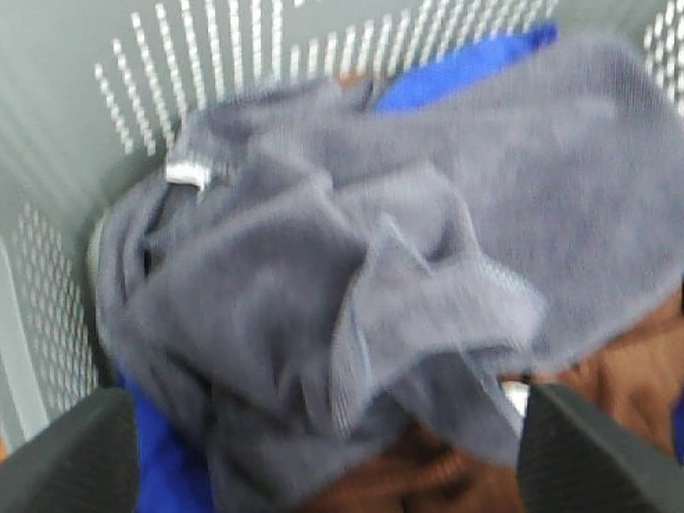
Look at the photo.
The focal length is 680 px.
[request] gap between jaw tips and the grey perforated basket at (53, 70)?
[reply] The grey perforated basket at (53, 70) is 0.203 metres away.
